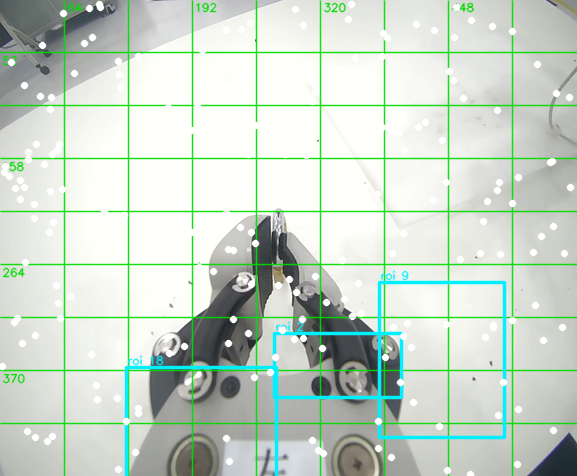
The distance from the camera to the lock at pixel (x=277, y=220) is 12.7cm.
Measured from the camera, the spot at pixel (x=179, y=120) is 23.9cm away.
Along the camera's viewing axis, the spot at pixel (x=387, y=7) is 28.5cm out.
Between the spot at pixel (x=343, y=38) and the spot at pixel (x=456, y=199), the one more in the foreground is the spot at pixel (x=456, y=199).
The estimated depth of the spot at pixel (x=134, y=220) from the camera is 20.4cm.
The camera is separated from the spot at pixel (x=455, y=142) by 20.6cm.
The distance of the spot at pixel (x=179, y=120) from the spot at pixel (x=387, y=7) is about 34.3cm.
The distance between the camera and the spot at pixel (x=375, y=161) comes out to 20.5cm.
